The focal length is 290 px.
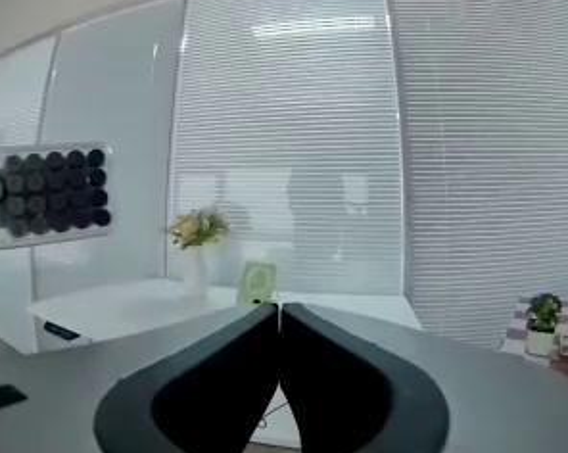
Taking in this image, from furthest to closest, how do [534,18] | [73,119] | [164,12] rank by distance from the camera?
[73,119]
[164,12]
[534,18]

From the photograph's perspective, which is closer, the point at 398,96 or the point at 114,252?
the point at 398,96

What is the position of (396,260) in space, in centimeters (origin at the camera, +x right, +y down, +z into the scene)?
(42.9, 14.0, 109.5)

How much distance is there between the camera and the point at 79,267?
1.436m

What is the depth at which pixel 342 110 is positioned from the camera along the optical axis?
1.064 meters

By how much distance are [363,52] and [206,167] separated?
32.88 inches

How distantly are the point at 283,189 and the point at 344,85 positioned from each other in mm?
492

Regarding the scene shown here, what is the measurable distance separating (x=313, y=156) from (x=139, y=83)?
37.49 inches

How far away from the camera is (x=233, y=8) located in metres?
1.104

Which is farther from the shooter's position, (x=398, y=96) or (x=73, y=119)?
(x=73, y=119)

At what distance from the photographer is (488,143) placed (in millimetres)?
951

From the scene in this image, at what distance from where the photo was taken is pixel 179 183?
49.61 inches

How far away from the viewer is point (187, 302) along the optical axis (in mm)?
1090

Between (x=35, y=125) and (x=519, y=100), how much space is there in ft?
8.508

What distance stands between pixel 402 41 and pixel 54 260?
213.7 cm

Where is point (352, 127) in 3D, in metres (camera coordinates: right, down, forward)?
(0.269, -0.380, 1.065)

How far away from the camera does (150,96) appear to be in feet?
4.023

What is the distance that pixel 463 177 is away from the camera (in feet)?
3.259

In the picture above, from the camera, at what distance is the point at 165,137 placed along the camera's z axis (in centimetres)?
122.7

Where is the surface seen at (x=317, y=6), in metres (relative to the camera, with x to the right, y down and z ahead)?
(0.146, -0.949, 1.022)

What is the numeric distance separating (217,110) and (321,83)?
469mm

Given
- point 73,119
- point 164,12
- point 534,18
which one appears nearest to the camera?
point 534,18
